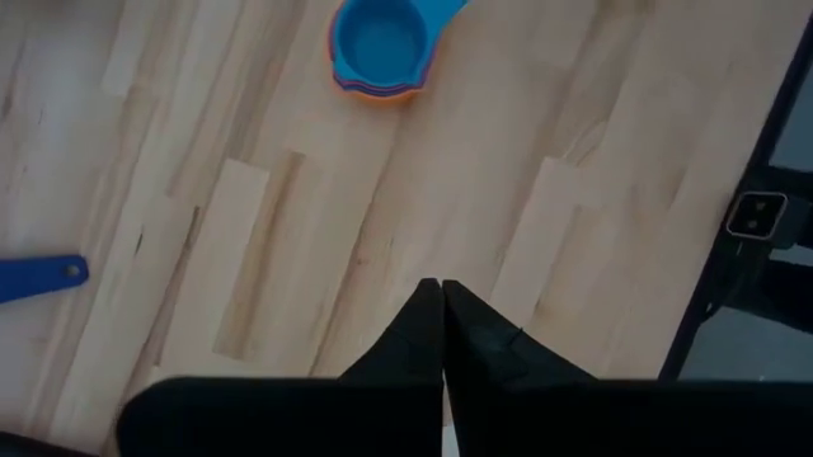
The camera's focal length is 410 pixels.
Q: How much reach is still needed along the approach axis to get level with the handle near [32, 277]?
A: 220 mm
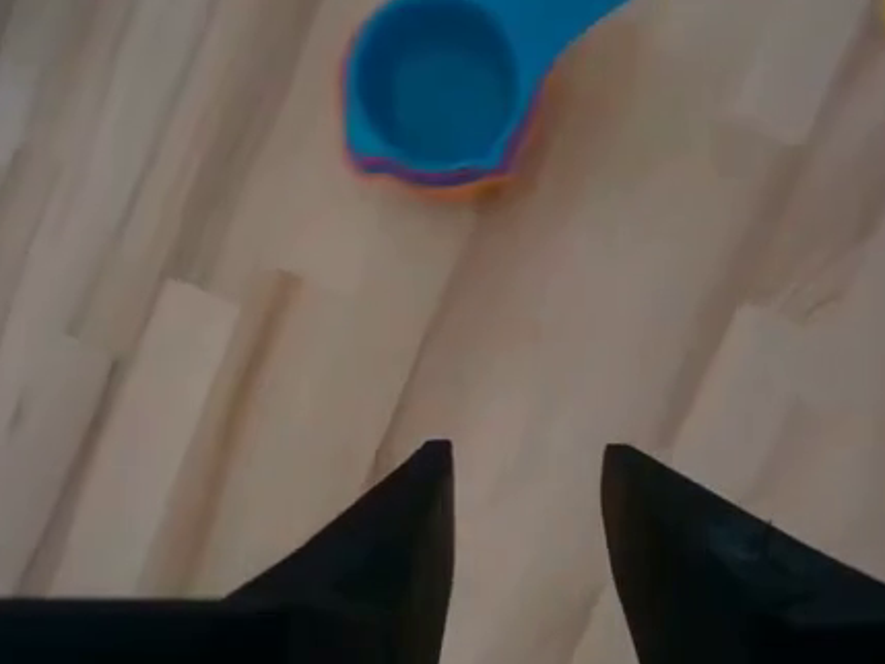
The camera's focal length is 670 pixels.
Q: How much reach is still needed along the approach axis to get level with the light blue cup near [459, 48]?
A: 213 mm
